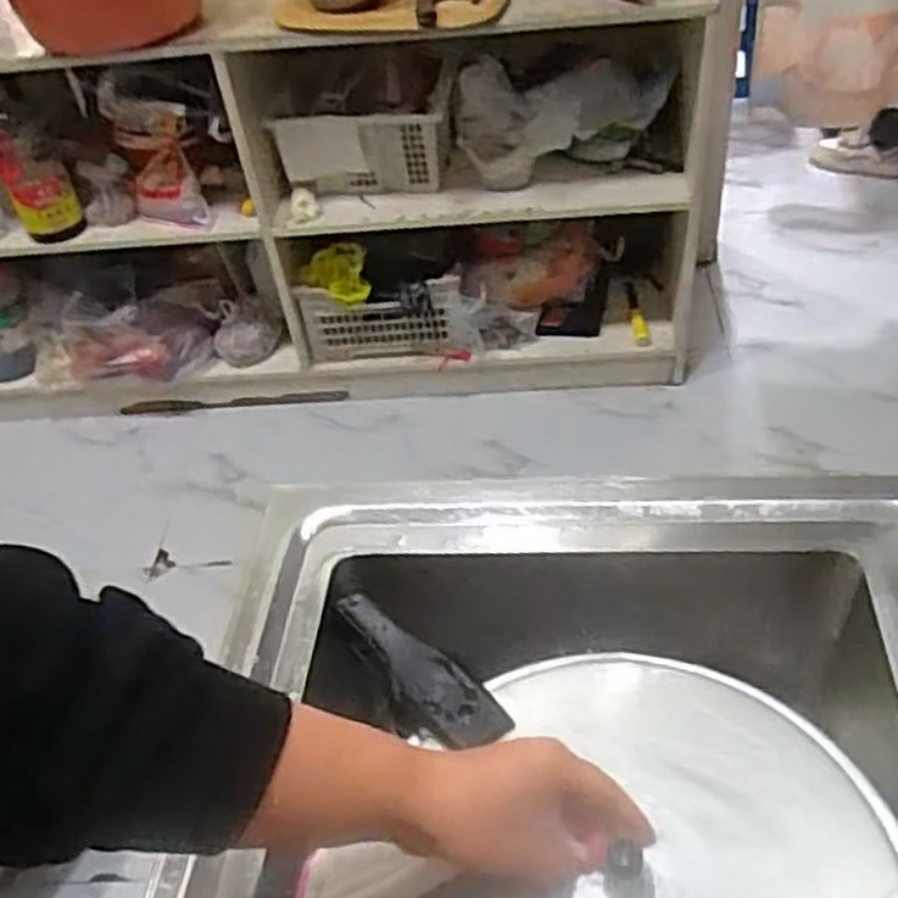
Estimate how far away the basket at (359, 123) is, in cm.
163.2
